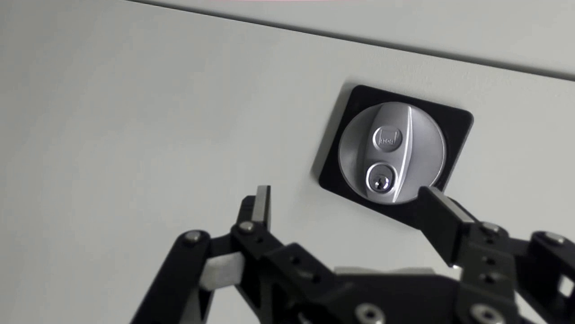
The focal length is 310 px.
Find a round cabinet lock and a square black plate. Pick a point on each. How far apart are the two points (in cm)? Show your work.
Round cabinet lock: at (392, 143), depth ≈ 22.0 cm
Square black plate: at (454, 119), depth ≈ 21.5 cm
Offset across the image ≈ 4.5 cm
Depth offset = 22.0 - 21.5 = 0.5 cm
Straight-line distance = √(offset across the image² + depth offset²) = √(4.5² + 0.5²) = 4.5 cm
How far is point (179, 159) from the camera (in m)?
0.33
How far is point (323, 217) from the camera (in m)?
0.25
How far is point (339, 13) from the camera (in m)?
0.27
